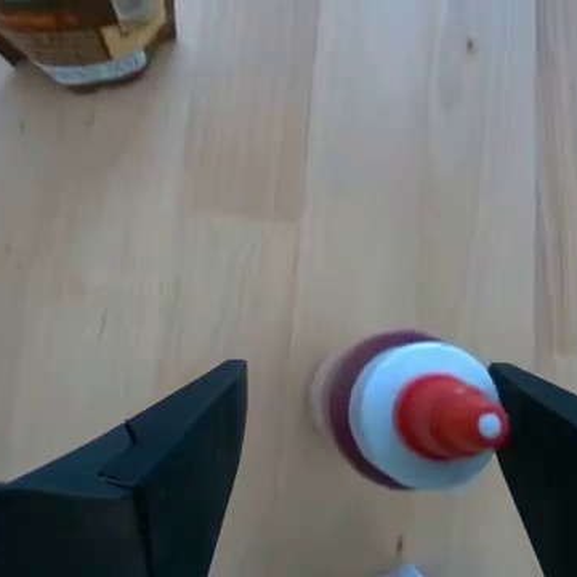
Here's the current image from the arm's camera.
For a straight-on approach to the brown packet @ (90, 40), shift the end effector 8.7 cm to the left and 7.6 cm up.
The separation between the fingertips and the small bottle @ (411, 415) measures 2.0 cm.
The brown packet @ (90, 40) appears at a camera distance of 17.3 cm.
